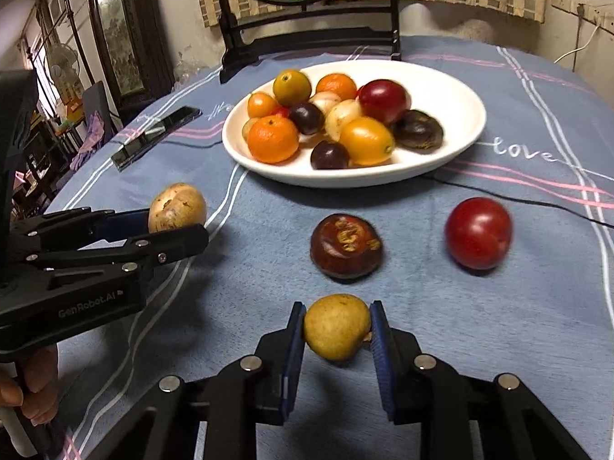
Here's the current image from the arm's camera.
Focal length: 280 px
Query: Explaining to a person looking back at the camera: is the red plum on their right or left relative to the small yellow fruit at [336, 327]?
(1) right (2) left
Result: (2)
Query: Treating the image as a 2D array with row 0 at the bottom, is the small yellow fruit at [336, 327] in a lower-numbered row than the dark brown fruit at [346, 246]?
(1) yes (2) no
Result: (1)
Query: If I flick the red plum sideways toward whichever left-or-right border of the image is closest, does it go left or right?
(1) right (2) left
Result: (1)
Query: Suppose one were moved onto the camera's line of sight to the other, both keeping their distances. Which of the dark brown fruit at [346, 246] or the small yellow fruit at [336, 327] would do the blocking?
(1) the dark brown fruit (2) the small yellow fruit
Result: (2)
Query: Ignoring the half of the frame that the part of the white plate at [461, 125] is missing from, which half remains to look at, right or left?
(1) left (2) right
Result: (2)
